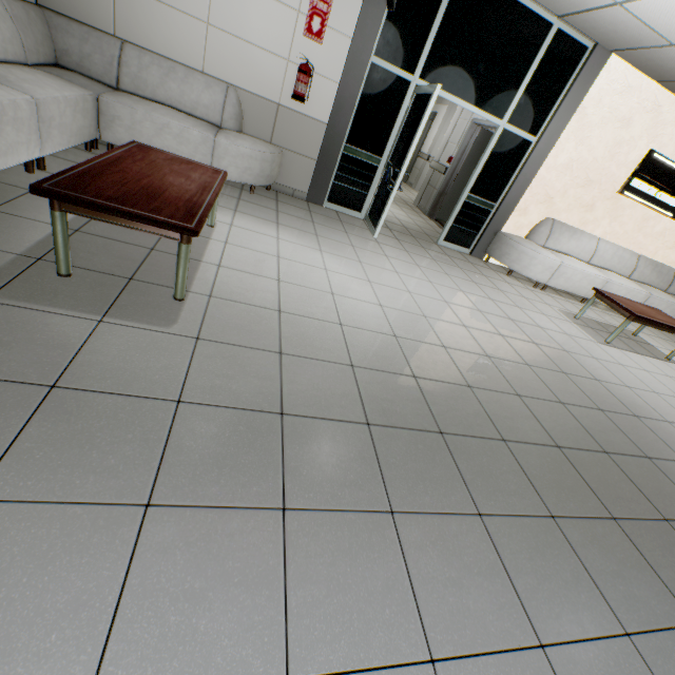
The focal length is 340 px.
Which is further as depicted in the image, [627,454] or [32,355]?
[627,454]

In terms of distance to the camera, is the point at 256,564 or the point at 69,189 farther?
the point at 69,189

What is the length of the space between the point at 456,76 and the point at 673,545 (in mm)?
5711

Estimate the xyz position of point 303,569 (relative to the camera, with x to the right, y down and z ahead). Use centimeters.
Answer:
(-12, 84, 123)

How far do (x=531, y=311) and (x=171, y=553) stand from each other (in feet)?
16.9

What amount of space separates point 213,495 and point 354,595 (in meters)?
0.64

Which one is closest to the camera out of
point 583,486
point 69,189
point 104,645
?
point 104,645

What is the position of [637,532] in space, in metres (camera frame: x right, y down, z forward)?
(1.77, 1.15, 1.99)

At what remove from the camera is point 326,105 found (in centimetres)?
477

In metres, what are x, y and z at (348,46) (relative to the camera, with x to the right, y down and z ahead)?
(0.15, -3.81, 4.43)

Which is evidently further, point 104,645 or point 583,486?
point 583,486

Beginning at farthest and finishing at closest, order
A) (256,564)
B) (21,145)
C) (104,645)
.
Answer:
(21,145), (256,564), (104,645)

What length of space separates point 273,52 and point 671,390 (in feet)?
21.8

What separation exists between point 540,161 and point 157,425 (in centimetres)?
674

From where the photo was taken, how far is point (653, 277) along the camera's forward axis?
7160 millimetres

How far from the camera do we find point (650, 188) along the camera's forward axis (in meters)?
6.13

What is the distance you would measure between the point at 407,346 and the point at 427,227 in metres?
5.30

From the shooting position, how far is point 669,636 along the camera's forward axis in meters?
1.52

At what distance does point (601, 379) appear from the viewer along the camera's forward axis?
12.3ft

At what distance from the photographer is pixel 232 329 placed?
2.18 m

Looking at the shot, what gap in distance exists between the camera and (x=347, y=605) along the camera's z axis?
1182 millimetres

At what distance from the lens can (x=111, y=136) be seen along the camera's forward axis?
3875mm

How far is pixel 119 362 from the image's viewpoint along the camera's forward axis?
1.67m
